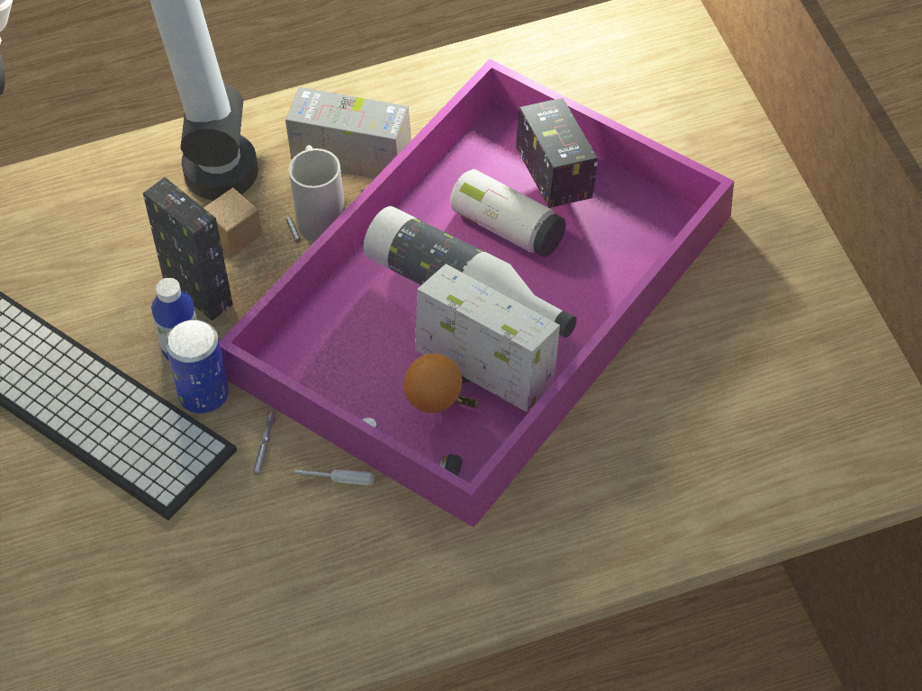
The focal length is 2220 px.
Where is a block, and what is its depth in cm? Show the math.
Pixel: (235, 220)
Opposite edges: (218, 198), (249, 243)
Apparent size = √((249 − 218)² + (243 − 198)²) = 55 px
Real size ≈ 7.4 cm
Distance = focal length × real size / apparent size = 2220 × 7.4 / 55 = 298.7 cm
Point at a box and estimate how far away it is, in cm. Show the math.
Pixel: (555, 152)
Opposite edges: (530, 104), (582, 200)
Apparent size = √((582 − 530)² + (200 − 104)²) = 109 px
Real size ≈ 14.7 cm
Distance = focal length × real size / apparent size = 2220 × 14.7 / 109 = 299.4 cm
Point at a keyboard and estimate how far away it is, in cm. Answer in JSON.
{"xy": [103, 414], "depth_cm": 284.6}
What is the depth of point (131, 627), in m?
2.677
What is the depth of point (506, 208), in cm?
295.9
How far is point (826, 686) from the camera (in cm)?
356.6
